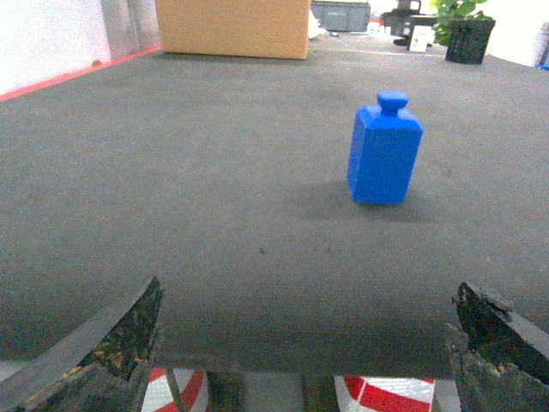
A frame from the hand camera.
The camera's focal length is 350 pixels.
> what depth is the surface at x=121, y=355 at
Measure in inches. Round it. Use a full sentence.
Along the camera's viewing axis, the surface at x=121, y=355 is 3 inches out.
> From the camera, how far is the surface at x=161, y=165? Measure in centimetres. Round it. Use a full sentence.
Looking through the camera, the surface at x=161, y=165 is about 37 centimetres away.
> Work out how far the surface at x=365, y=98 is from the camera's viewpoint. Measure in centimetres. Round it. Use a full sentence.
The distance between the lens and the surface at x=365, y=98 is 66 centimetres.
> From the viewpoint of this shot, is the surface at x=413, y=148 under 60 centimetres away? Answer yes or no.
Yes
